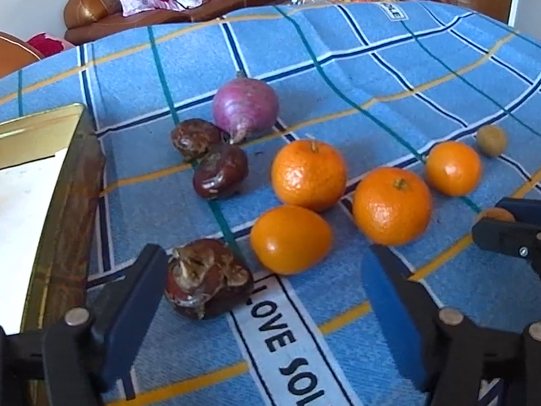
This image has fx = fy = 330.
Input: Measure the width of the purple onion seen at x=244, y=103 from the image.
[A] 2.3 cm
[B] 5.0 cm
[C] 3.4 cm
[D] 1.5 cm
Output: B
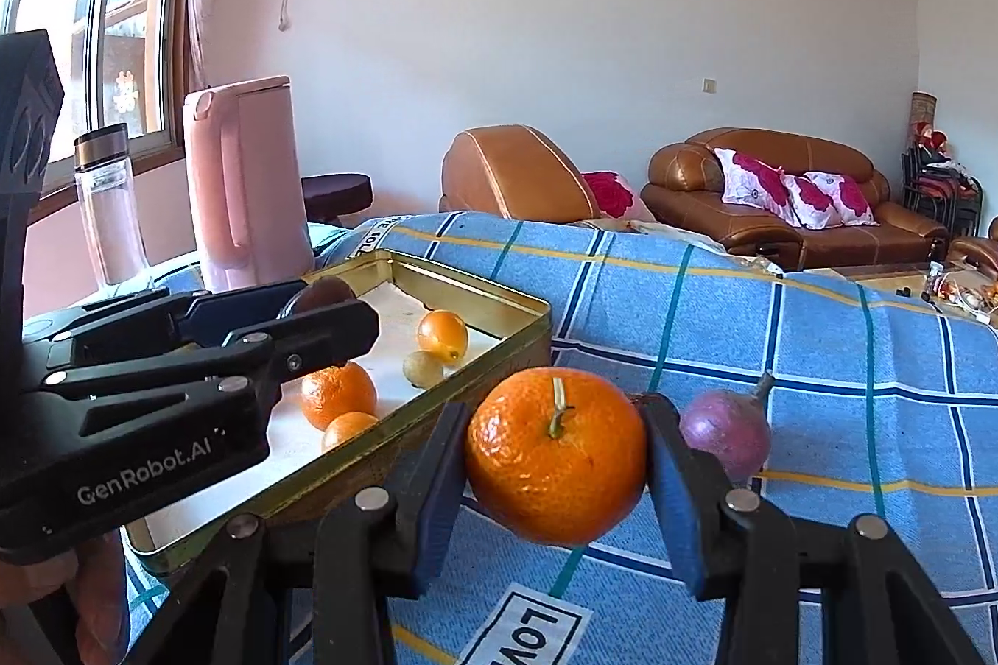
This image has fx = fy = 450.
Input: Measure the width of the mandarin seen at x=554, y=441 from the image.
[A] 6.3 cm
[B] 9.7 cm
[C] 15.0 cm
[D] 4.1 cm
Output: D
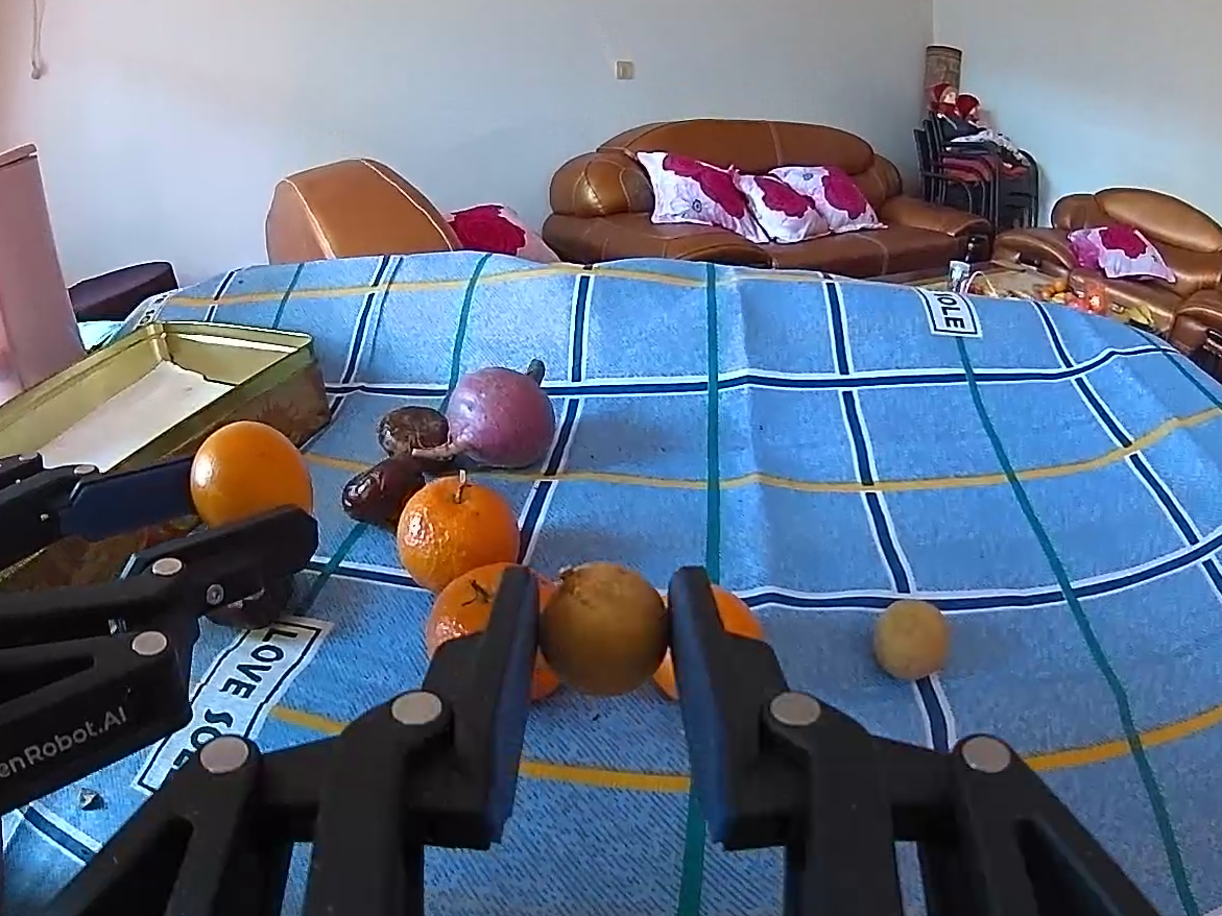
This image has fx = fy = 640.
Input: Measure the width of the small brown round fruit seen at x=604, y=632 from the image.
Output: 2.2 cm
